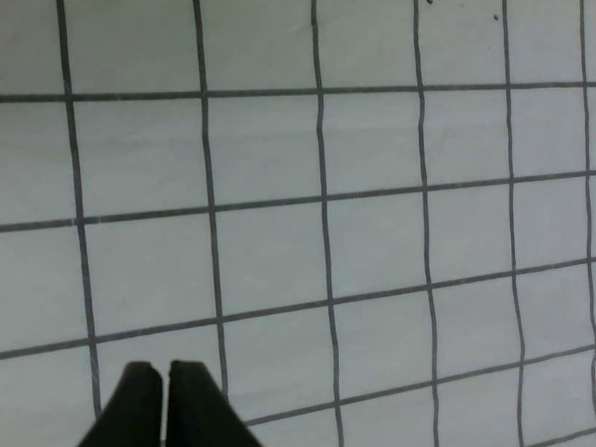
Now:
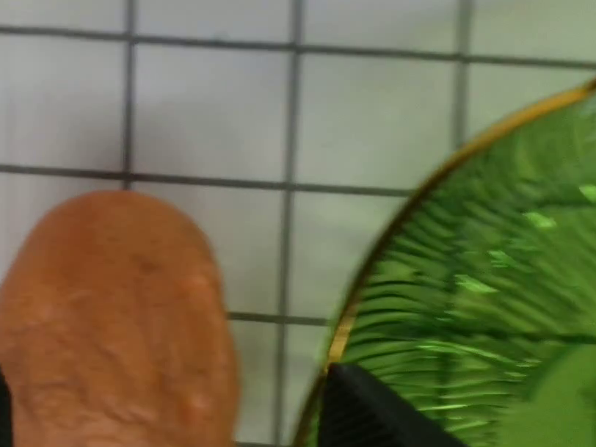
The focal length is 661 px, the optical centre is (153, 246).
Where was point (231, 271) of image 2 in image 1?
out of view
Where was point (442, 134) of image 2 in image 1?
out of view
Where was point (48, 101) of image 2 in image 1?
out of view
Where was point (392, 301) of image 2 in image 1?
out of view
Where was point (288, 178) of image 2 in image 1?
out of view
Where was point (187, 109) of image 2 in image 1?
out of view
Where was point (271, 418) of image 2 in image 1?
out of view
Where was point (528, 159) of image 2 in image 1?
out of view
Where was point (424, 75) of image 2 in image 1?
out of view
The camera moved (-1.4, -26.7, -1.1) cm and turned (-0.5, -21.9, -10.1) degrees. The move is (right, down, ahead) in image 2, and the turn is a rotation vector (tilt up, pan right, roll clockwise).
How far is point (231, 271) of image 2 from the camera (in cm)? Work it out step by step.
In image 1: out of view, so can't triangulate
Depth ≈ 19.9 cm
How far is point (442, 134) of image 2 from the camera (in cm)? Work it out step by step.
In image 1: out of view, so can't triangulate
Depth ≈ 19.8 cm
